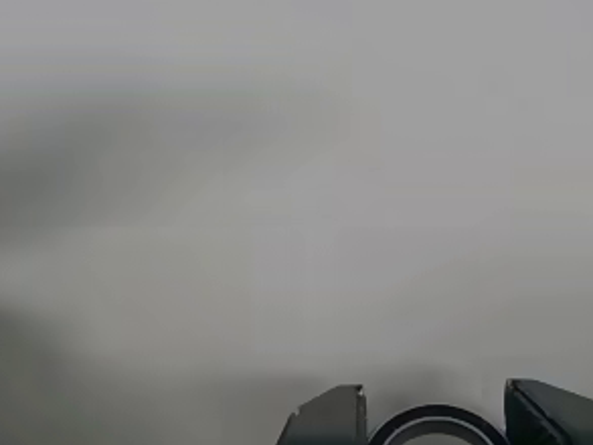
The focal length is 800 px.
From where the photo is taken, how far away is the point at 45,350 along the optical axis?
0.121 meters

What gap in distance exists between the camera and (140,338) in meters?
0.121

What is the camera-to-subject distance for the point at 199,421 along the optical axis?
0.360ft

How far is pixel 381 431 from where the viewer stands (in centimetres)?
9.9

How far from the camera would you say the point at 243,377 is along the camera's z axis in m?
0.115

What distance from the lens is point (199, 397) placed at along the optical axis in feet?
0.370

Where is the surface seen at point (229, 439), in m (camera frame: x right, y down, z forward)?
(-0.009, 0.030, 0.107)

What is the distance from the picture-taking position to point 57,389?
116 millimetres

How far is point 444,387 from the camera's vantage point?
109 millimetres

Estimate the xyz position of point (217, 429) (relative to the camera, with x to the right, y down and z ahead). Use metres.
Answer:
(-0.011, 0.029, 0.109)

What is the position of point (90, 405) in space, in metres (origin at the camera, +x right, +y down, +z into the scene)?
(-0.029, 0.026, 0.113)

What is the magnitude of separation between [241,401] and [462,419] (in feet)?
0.103

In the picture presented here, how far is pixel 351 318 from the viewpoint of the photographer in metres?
0.120
